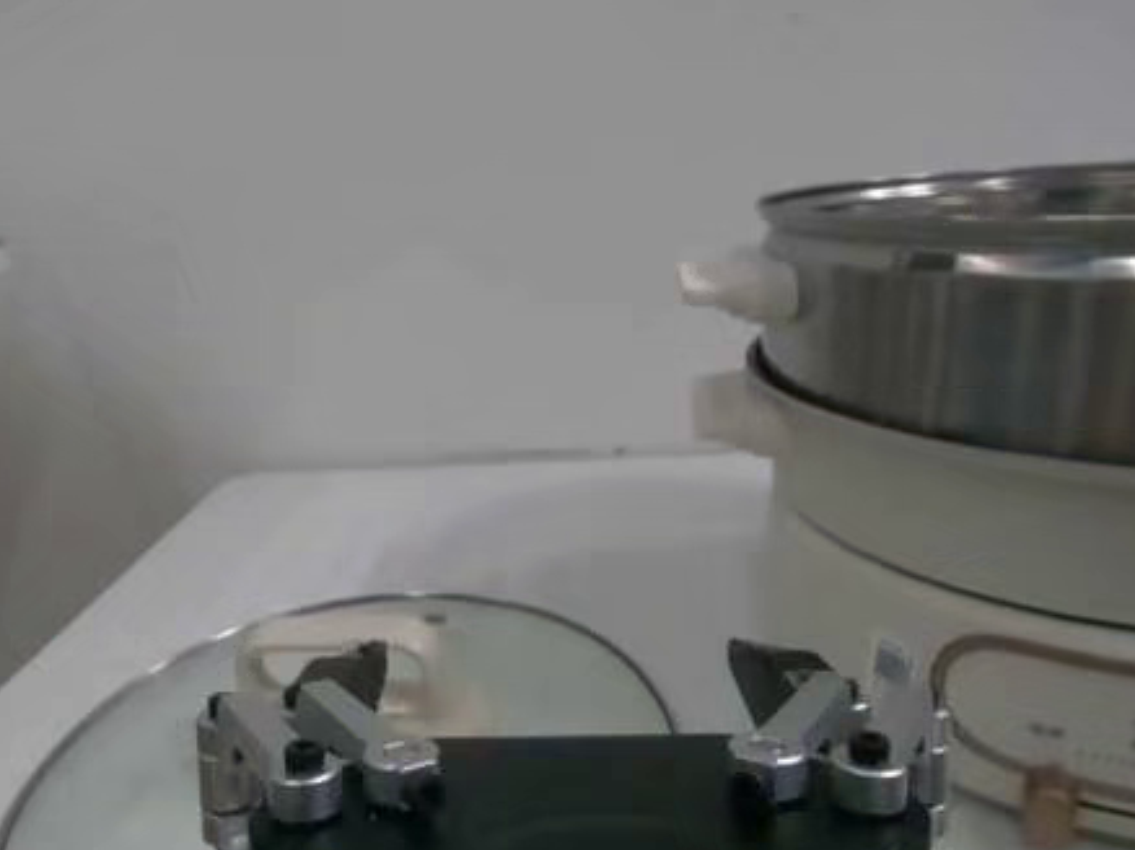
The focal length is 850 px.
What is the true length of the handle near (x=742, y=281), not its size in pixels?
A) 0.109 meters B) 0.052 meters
B

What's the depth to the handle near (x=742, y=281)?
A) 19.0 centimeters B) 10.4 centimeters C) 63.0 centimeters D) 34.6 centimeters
D

